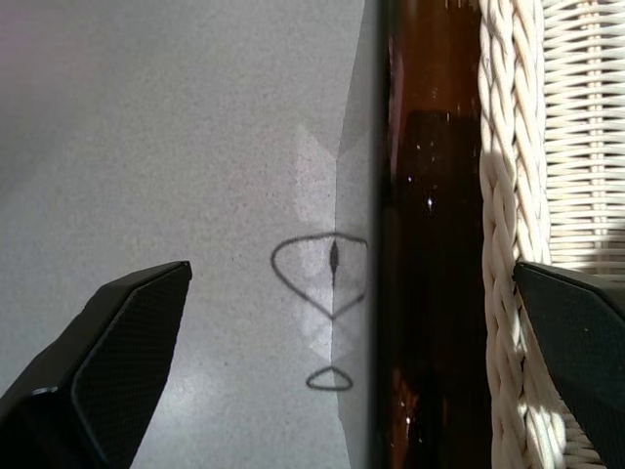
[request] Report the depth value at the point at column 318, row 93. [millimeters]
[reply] 532
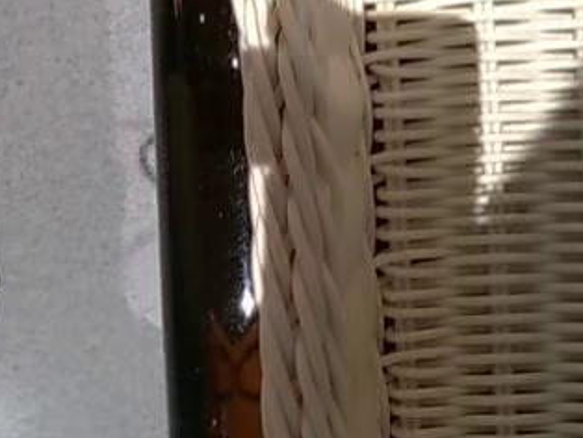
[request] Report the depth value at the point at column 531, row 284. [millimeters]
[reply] 192
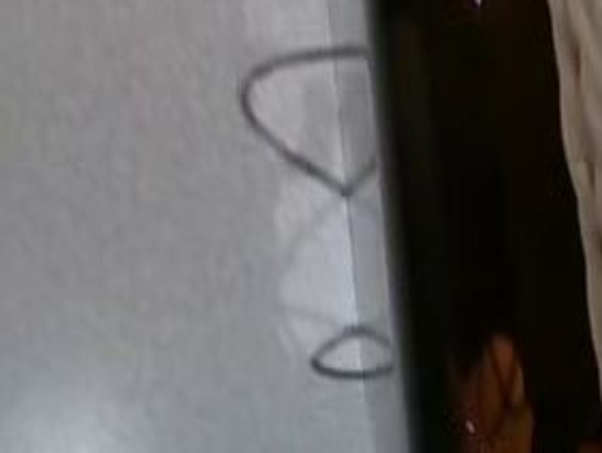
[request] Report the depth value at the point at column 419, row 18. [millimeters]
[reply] 166
